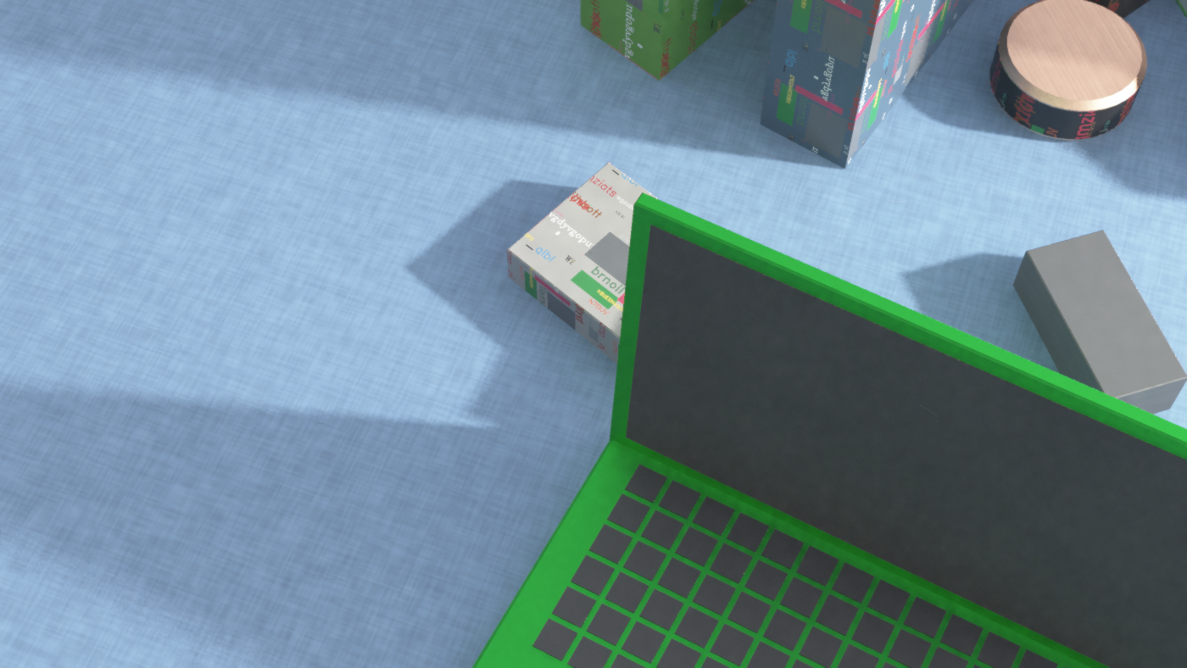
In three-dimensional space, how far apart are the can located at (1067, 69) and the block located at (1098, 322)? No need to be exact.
Just about 17 centimetres.
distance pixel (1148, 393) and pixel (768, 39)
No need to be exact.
About 32 centimetres.
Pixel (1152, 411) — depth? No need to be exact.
91 centimetres, roughly.
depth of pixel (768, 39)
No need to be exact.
Close to 105 centimetres.
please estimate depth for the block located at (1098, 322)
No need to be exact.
90 centimetres, roughly.
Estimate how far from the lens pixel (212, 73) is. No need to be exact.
About 103 centimetres.
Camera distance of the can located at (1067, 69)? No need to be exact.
Estimated at 99 centimetres.
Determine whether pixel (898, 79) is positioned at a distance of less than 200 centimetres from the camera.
Yes
